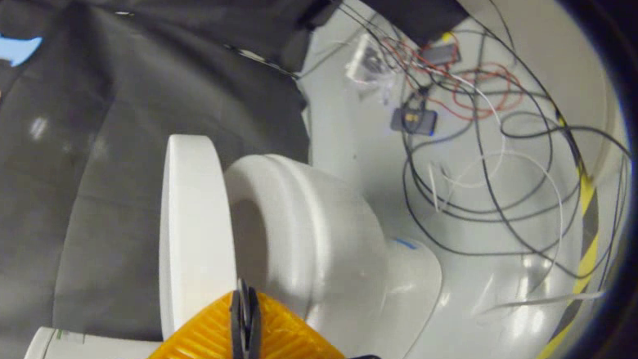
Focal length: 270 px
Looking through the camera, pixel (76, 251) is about 17.2 in away.
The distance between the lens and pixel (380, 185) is 20.3 in.
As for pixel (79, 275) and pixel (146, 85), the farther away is pixel (146, 85).
